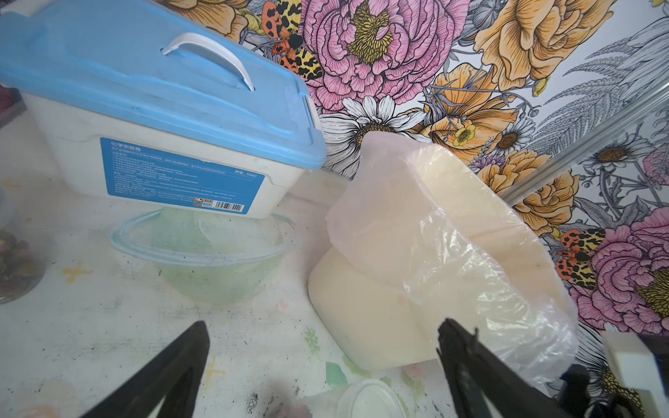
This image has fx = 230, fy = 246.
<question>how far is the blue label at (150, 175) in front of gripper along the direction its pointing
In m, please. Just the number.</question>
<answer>0.214</answer>
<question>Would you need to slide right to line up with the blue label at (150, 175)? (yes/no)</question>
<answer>no</answer>
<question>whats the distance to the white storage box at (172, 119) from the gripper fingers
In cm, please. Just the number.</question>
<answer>24.2</answer>
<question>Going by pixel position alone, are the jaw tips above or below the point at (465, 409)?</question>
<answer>above</answer>
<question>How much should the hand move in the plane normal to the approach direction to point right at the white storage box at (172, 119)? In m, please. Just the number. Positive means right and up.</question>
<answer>[-0.153, 0.051]</answer>
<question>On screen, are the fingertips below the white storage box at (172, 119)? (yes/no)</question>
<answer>yes</answer>
